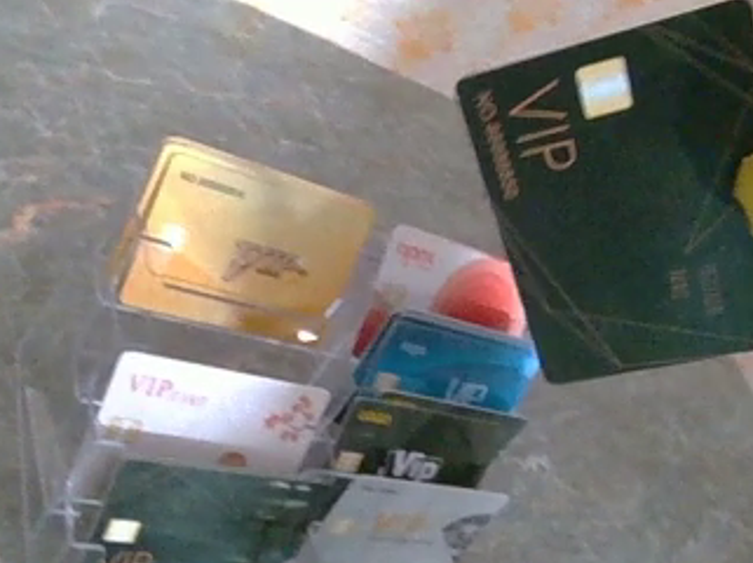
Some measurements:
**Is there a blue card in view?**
Yes, there is.

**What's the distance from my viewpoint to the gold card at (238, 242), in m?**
0.322

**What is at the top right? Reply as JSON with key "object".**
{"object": "dark green VIP card"}

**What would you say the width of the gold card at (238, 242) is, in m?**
0.058

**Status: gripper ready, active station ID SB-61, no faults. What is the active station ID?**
It's SB-61.

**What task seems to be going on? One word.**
Sorting

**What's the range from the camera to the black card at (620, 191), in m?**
0.182

